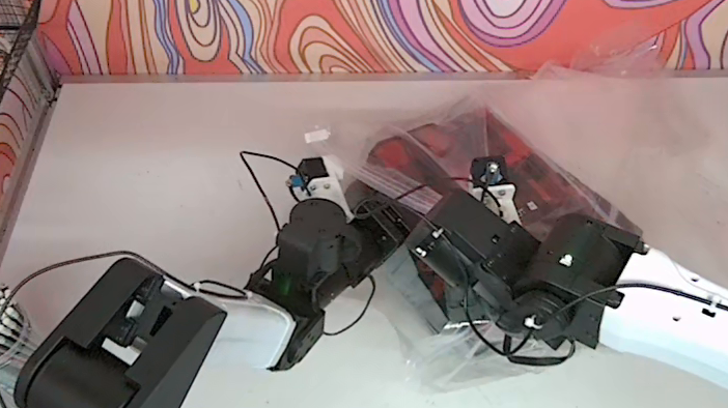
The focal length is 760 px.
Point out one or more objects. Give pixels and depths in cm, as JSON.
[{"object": "clear plastic vacuum bag", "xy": [496, 230], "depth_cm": 57.8}]
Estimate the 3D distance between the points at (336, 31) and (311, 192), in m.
0.415
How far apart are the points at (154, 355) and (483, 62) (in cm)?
86.7
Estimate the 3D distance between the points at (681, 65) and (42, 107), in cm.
106.6
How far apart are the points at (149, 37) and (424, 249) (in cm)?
77.8
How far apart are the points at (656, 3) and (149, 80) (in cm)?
82.5
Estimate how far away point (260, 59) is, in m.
1.245
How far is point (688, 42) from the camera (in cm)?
123.2
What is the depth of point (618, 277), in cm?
50.9
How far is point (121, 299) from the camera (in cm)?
53.6
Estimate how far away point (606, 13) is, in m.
1.185
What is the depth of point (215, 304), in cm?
57.9
